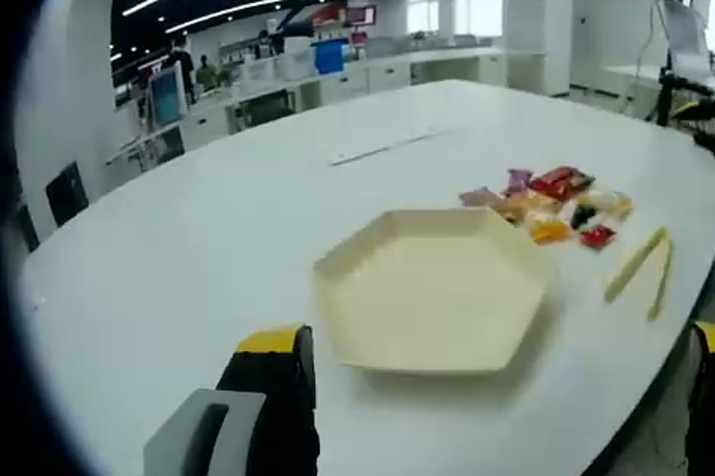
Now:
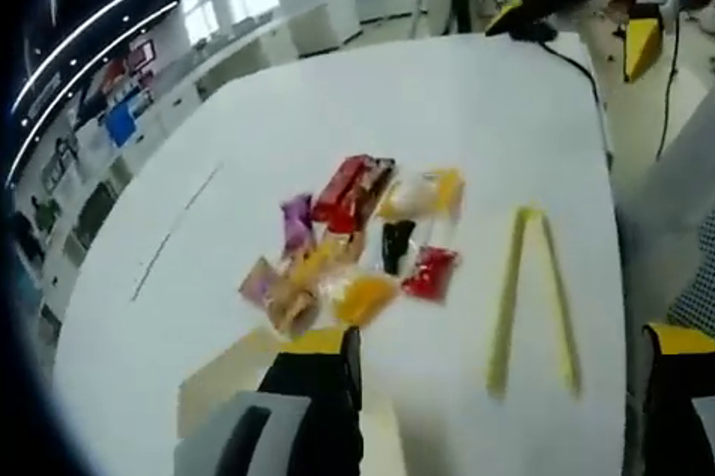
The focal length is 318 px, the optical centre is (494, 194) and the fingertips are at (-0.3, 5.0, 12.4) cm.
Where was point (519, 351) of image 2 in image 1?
[628, 289]
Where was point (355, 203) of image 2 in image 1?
[563, 188]
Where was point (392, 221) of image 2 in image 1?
[584, 205]
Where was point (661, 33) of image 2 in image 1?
out of view
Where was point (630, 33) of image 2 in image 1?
out of view
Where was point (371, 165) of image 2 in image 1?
[578, 175]
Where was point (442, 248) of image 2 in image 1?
[609, 229]
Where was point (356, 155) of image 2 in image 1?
[569, 166]
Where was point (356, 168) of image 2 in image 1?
[568, 173]
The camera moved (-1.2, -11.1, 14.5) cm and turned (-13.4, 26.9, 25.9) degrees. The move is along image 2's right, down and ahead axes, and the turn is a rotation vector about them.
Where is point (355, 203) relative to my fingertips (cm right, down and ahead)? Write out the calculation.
In image 1: (563, 188)
Lens distortion: small
With the camera's turn undone = (563, 188) rotated by (13.4, -26.9, -25.9) degrees = (387, 116)
Shift in y = 116 - 203 = -87 px
Pixels from centre = 116 - 194 = -78 px
Depth = (focal length * move down - pixels from centre * move ahead) / shift = (318 * (-11.1) - (-78) * 14.5) / (-87) = (-3529.8 - (-1131)) / (-87) = -2398.8 / (-87) = 27.6 cm
Right of the camera: about -12.9 cm
Down from the camera: about 0.8 cm
From the fingertips = (right, down, depth) - fingertips = (-12.9, 0.8, 27.6) - (-0.3, 5.0, 12.4) = (-12.6, -4.2, 15.2) cm
Between the fingers? no
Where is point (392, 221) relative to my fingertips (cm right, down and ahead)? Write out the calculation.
In image 1: (584, 205)
Lens distortion: small
With the camera's turn undone = (584, 205) rotated by (13.4, -26.9, -25.9) degrees = (415, 124)
Shift in y = 124 - 221 = -97 px
Pixels from centre = 124 - 194 = -70 px
Depth = (focal length * move down - pixels from centre * move ahead) / shift = (318 * (-11.1) - (-70) * 14.5) / (-97) = (-3529.8 - (-1015)) / (-97) = -2514.8 / (-97) = 25.9 cm
Right of the camera: about -8.6 cm
Down from the camera: about 2.2 cm
From the fingertips = (right, down, depth) - fingertips = (-8.6, 2.2, 25.9) - (-0.3, 5.0, 12.4) = (-8.3, -2.8, 13.5) cm
Between the fingers? no
